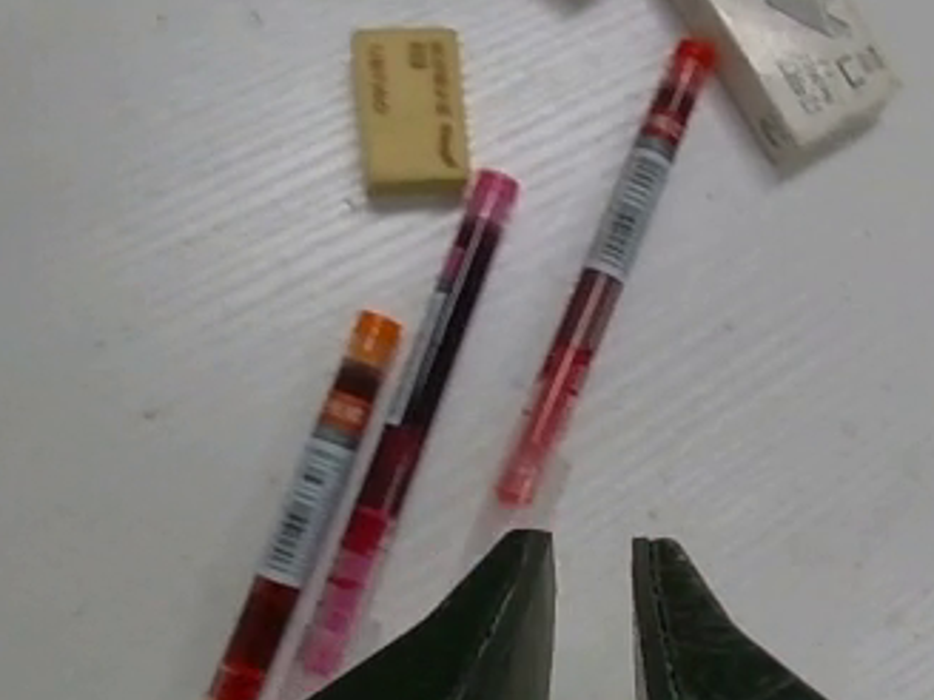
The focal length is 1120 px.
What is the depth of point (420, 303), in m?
0.239
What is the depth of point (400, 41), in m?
0.229
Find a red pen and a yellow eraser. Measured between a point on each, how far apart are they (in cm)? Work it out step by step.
Red pen: at (659, 140), depth ≈ 24.4 cm
Yellow eraser: at (405, 69), depth ≈ 22.9 cm
Gap across the image ≈ 5.4 cm
Depth gap = 24.4 - 22.9 = 1.5 cm
Distance = √(gap across the image² + depth gap²) = √(5.4² + 1.5²) = 5.6 cm
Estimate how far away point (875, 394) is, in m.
0.260
